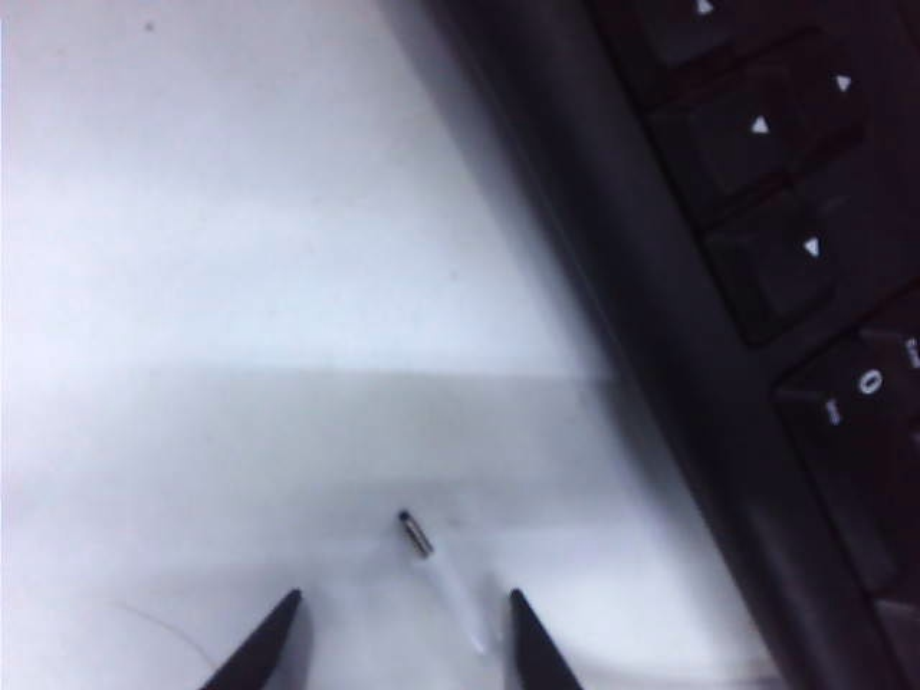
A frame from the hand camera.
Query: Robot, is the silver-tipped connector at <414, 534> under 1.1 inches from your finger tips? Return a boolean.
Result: True
